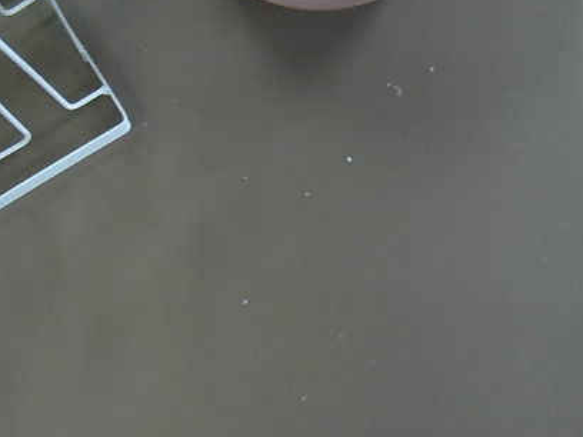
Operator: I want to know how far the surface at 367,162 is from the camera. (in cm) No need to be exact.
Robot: The depth is 42 centimetres.
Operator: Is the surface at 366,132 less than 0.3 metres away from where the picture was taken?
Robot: No
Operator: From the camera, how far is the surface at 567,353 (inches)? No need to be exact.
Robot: Its depth is about 16 inches.
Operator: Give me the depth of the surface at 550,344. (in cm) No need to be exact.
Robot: I'd say 40 centimetres.
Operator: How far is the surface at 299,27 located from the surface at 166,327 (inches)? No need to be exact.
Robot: I'd say 8 inches.
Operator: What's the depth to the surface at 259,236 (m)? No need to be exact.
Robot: Estimated at 0.41 metres.
